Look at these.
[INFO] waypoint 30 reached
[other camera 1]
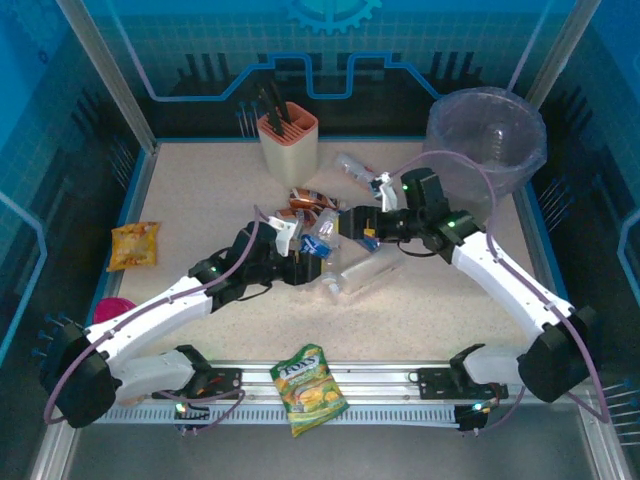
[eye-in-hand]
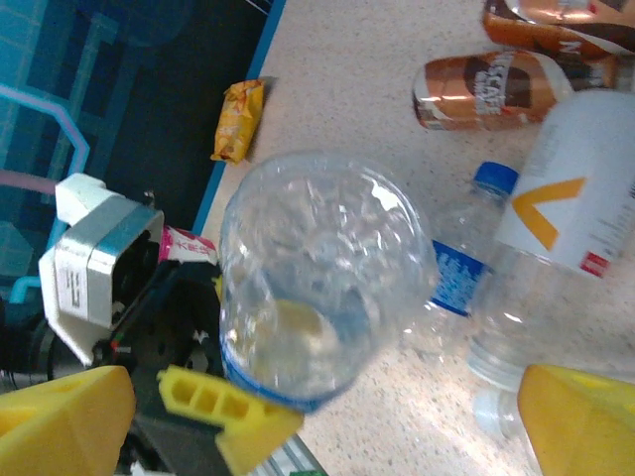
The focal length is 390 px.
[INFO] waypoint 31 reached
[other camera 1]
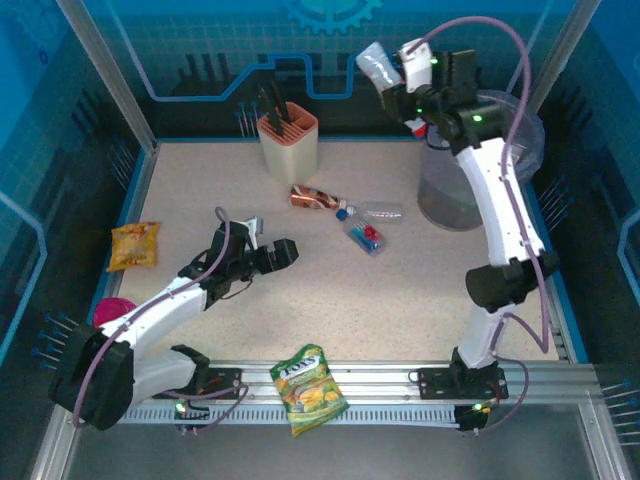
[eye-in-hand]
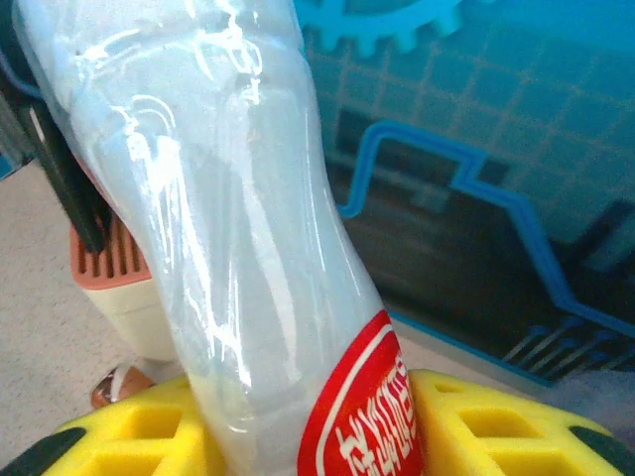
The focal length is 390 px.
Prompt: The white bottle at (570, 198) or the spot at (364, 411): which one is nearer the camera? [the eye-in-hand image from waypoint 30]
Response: the white bottle at (570, 198)

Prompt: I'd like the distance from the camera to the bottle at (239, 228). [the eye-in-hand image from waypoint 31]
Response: roughly 6.5 cm

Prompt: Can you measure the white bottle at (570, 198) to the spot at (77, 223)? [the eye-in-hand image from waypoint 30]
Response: roughly 24.3 cm

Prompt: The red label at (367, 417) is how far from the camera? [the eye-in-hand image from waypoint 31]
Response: roughly 6.7 cm

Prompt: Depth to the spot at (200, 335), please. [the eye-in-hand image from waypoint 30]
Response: roughly 23.3 cm

